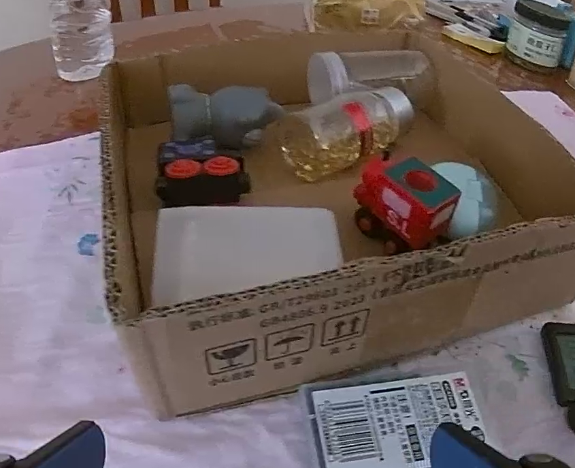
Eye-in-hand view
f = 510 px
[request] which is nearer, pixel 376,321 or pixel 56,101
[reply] Pixel 376,321.
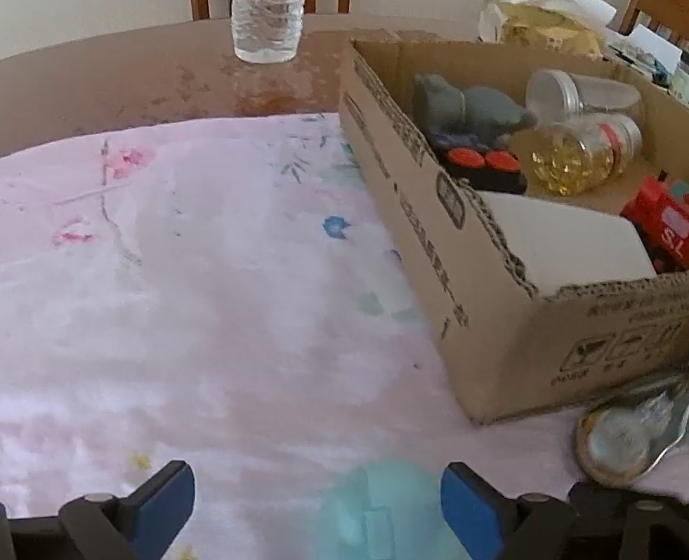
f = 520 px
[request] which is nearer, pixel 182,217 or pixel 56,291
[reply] Pixel 56,291.
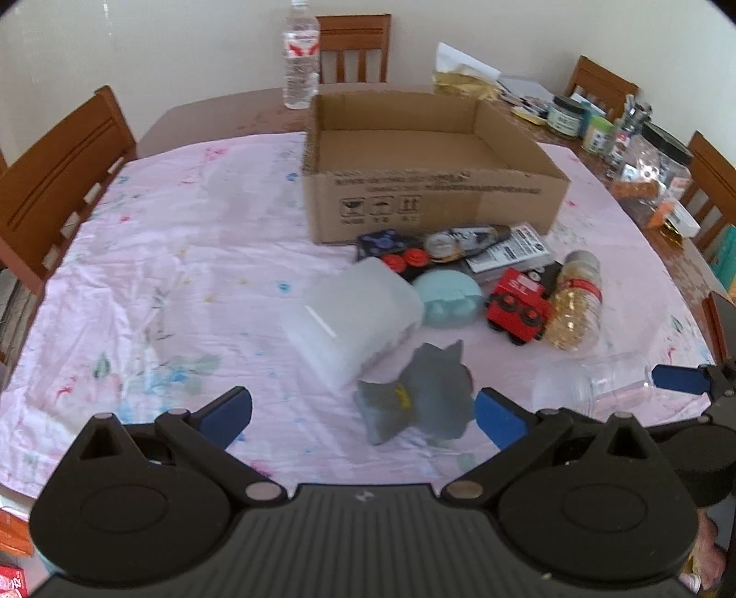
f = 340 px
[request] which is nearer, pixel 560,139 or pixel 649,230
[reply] Pixel 649,230.
